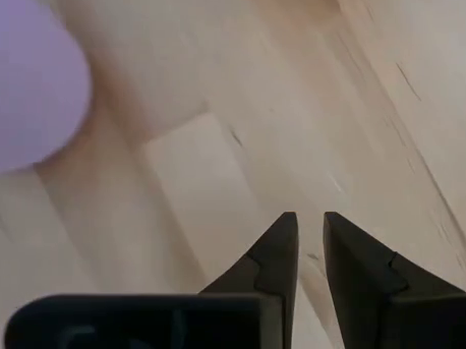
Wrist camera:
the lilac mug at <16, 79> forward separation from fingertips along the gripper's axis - 7.1 cm
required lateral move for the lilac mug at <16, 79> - left
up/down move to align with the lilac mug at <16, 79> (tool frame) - 4.0 cm up
